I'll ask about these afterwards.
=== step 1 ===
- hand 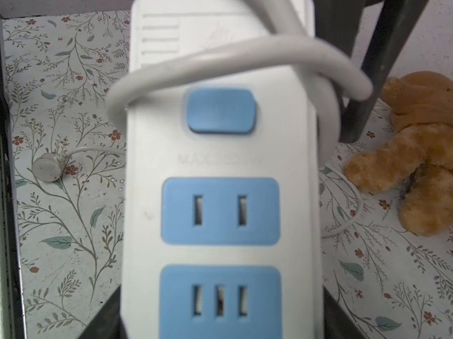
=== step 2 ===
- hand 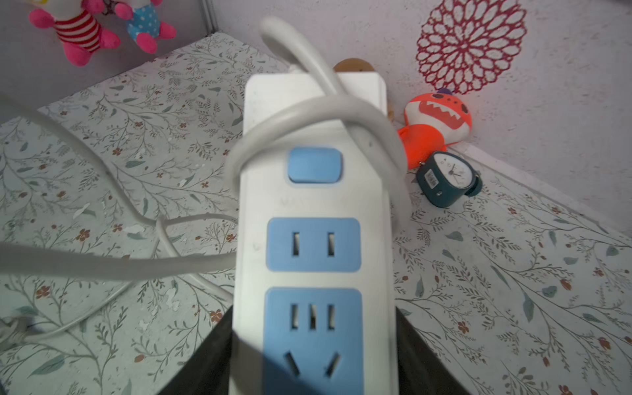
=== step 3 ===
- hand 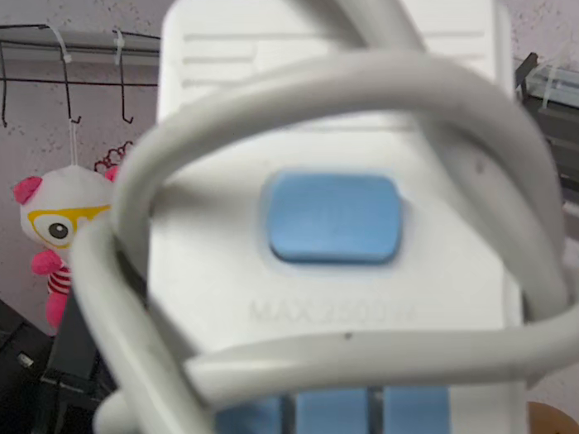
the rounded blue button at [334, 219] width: 1.3 cm
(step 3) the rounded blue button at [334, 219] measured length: 2.0 cm
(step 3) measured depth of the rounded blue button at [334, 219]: 8.1 cm
